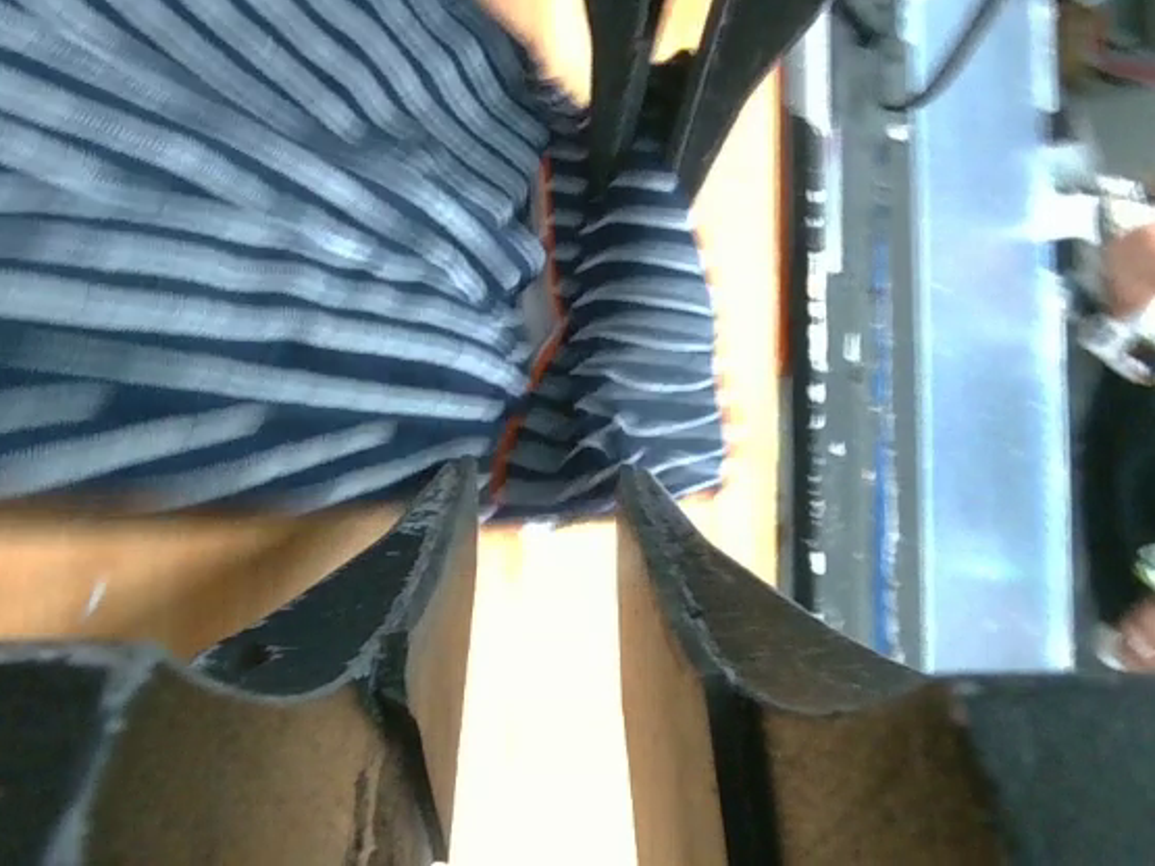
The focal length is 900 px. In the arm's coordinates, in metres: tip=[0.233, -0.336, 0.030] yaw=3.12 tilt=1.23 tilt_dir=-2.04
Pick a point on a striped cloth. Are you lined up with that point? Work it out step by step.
Striped cloth: pixel (125, 209)
Going straight down, the gripper lands at: (449, 479)
Offset right in the picture ≈ -0.064 m
Offset up in the picture ≈ 0.035 m
Picture right, in the arm's axes = (cos(yaw), sin(yaw)) = (cos(3.12), sin(3.12)) = (-1.000, 0.022)
Picture up, in the arm's axes = (-sin(yaw), cos(yaw)) = (-0.022, -1.000)
Move = offset right · picture right + offset up · picture up = -0.064 · (-1.000, 0.022) + 0.035 · (-0.022, -1.000) = (0.063, -0.036) m
Target = tip + move = (0.233, -0.336) + (0.063, -0.036) = (0.296, -0.372) m
Distance to move = √(0.063² + (-0.036)²) = 0.073 m
Lined up (within 0.02 m)? 0.073 ≥ 0.02, so no
